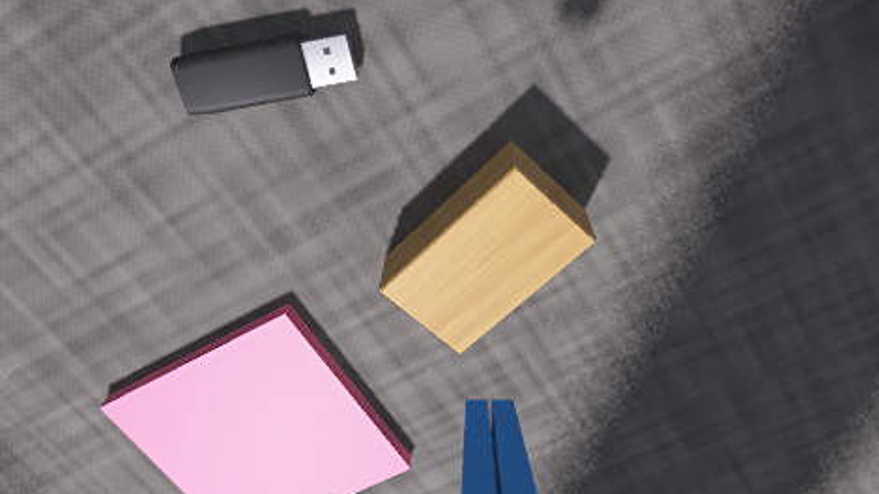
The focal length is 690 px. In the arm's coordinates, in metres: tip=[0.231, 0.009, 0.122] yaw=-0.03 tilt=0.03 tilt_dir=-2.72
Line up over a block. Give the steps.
Block: pixel (487, 249)
Spot straight below the gripper: (480, 270)
Error right in the image ≈ 0.002 m
Error up in the image ≈ 0.007 m
Image right, in the arm's axes = (cos(yaw), sin(yaw)) = (cos(-0.03), sin(-0.03)) = (1.000, -0.030)
Image up, in the arm's axes = (-sin(yaw), cos(yaw)) = (0.030, 1.000)
Move = error right · image right + error up · image up = 0.002 · (1.000, -0.030) + 0.007 · (0.030, 1.000) = (0.002, 0.007) m
Target = tip + move = (0.231, 0.009) + (0.002, 0.007) = (0.233, 0.016) m
Distance to move = √(0.002² + 0.007²) = 0.007 m
Lined up before the move (within 0.02 m)? 0.007 < 0.02, so yes
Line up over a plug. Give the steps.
Plug: pixel (262, 72)
Spot straight below the gripper: (480, 270)
Error right in the image ≈ -0.056 m
Error up in the image ≈ 0.051 m
Image right, in the arm's axes = (cos(yaw), sin(yaw)) = (cos(-0.03), sin(-0.03)) = (1.000, -0.030)
Image up, in the arm's axes = (-sin(yaw), cos(yaw)) = (0.030, 1.000)
Move = error right · image right + error up · image up = -0.056 · (1.000, -0.030) + 0.051 · (0.030, 1.000) = (-0.054, 0.053) m
Target = tip + move = (0.231, 0.009) + (-0.054, 0.053) = (0.177, 0.062) m
Distance to move = √((-0.054)² + 0.053²) = 0.076 m
Lined up before the move (within 0.02 m)? 0.076 ≥ 0.02, so no
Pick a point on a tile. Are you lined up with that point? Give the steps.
Tile: pixel (259, 427)
Spot straight below the gripper: (480, 270)
Error right in the image ≈ -0.070 m
Error up in the image ≈ -0.068 m
Image right, in the arm's axes = (cos(yaw), sin(yaw)) = (cos(-0.03), sin(-0.03)) = (1.000, -0.030)
Image up, in the arm's axes = (-sin(yaw), cos(yaw)) = (0.030, 1.000)
Move = error right · image right + error up · image up = -0.070 · (1.000, -0.030) + (-0.068) · (0.030, 1.000) = (-0.072, -0.066) m
Target = tip + move = (0.231, 0.009) + (-0.072, -0.066) = (0.159, -0.057) m
Distance to move = √((-0.072)² + (-0.066)²) = 0.098 m
Lined up (within 0.02 m)? 0.098 ≥ 0.02, so no
